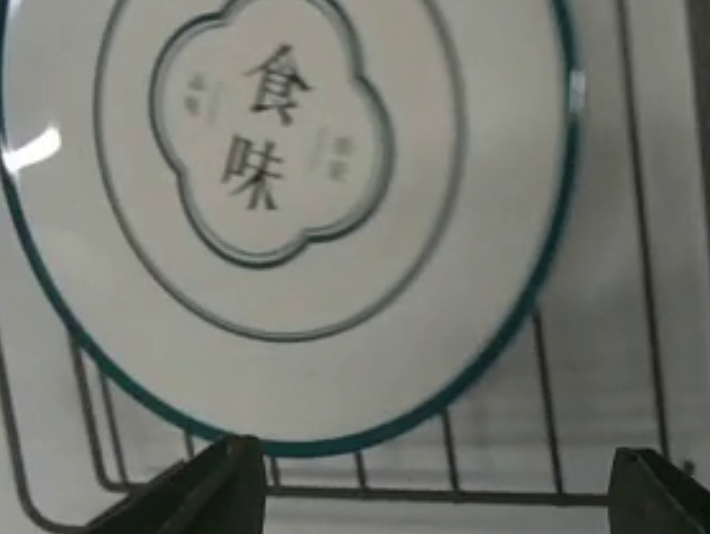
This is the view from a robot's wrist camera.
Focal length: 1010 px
<question>In the actual world, the surface at (284,376) is how far from the white plate near (282,123)?</question>
<answer>I get 3.0 inches.</answer>
<question>Distance from the surface at (381,525) to the surface at (575,80)?</question>
<answer>Looks like 5.8 inches.</answer>
<question>How far is the surface at (330,504) from me, looking through this camera?</question>
<answer>It's roughly 12.5 inches from the lens.</answer>
<question>Compute the depth of the surface at (381,525) in camera coordinates.</question>
<answer>About 12.2 inches from the camera.</answer>
